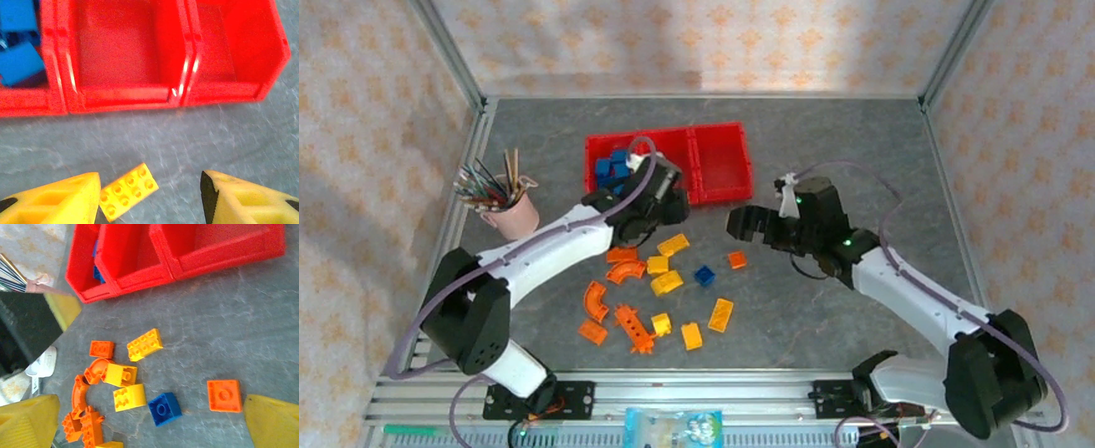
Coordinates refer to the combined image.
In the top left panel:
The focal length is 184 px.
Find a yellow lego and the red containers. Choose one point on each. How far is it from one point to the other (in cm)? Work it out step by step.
Yellow lego: pixel (128, 191), depth ≈ 19.9 cm
Red containers: pixel (121, 95), depth ≈ 18.8 cm
Offset in the image plane ≈ 10.3 cm
Depth offset = 19.9 - 18.8 = 1.1 cm
Straight-line distance = √(offset in the image plane² + depth offset²) = √(10.3² + 1.1²) = 10.4 cm
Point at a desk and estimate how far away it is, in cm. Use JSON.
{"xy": [224, 140], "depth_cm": 25.2}
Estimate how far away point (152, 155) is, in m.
0.224
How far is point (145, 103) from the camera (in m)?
0.200
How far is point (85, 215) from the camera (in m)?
0.076
